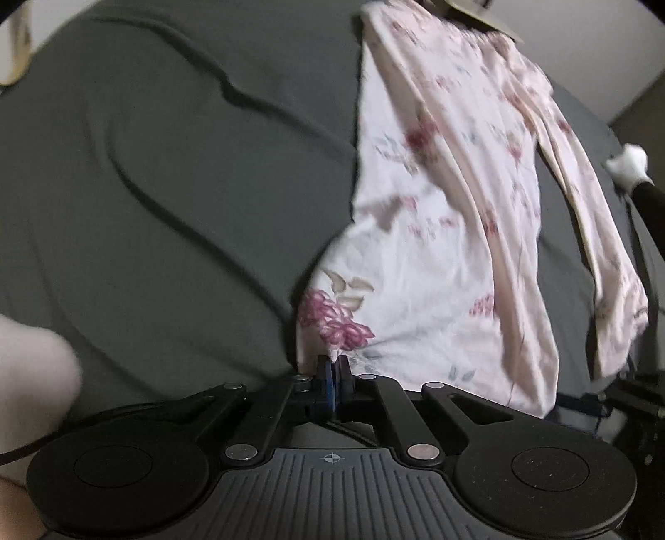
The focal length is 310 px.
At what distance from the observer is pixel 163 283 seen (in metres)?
0.170

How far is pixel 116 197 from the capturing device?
17.4 centimetres

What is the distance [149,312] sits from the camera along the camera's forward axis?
16.3 centimetres

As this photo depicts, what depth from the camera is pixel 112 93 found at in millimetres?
189

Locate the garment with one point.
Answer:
(437, 216)

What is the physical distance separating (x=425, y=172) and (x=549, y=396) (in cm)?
20.7

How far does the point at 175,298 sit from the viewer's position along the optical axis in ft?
0.556

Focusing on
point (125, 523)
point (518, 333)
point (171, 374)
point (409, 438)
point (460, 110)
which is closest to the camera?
point (125, 523)

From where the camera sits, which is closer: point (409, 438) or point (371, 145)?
point (409, 438)

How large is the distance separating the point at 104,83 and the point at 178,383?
0.872 feet

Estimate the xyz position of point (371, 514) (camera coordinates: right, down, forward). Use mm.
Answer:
(7, 38, 48)

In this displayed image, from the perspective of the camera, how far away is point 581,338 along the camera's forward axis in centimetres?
26.3

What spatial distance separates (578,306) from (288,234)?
0.303m

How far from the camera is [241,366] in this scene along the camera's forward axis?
6.65 inches

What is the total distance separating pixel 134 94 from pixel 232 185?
0.136 meters

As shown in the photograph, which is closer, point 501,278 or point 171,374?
point 171,374

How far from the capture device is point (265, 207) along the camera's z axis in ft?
0.660

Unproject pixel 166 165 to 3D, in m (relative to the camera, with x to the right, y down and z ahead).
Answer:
(-0.111, -0.089, 0.190)
